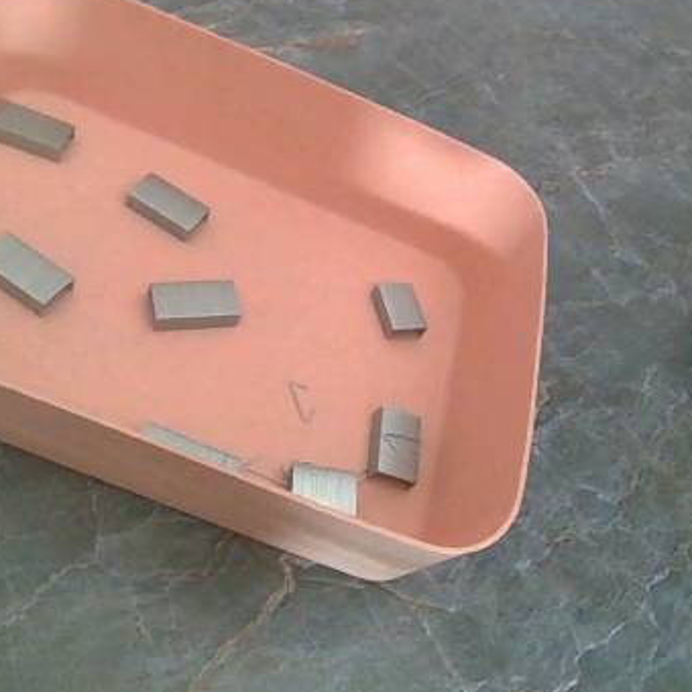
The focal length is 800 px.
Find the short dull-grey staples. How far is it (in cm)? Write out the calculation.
Pixel: (196, 306)
Opposite edges: (152, 307), (239, 301)
Size in the image = √((239 - 152)² + (307 - 301)²) = 87 px
True size ≈ 2.5 cm
Depth = focal length × true size / size in the image = 800 × 2.5 / 87 = 23.0 cm
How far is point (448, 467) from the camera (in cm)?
22.1
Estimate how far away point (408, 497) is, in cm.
21.8
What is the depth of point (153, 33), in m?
0.24
